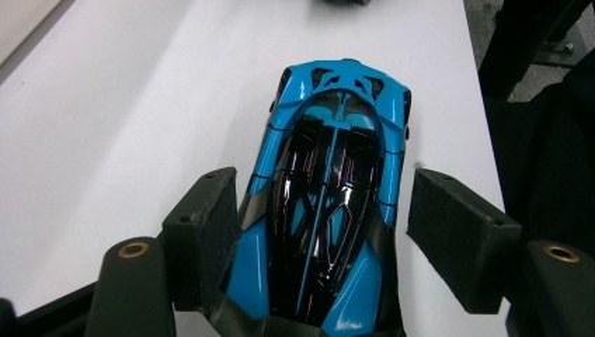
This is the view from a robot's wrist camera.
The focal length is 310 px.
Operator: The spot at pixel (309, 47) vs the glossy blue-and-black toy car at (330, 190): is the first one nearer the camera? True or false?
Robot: false
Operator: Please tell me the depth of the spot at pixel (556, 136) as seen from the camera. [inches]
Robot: about 9.9 inches
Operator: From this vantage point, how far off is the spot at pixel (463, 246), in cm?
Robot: about 7.6 centimetres
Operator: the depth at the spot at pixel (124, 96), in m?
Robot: about 0.181 metres
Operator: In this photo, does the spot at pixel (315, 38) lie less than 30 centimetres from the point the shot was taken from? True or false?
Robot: true
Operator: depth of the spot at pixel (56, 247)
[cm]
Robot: about 13.9 centimetres
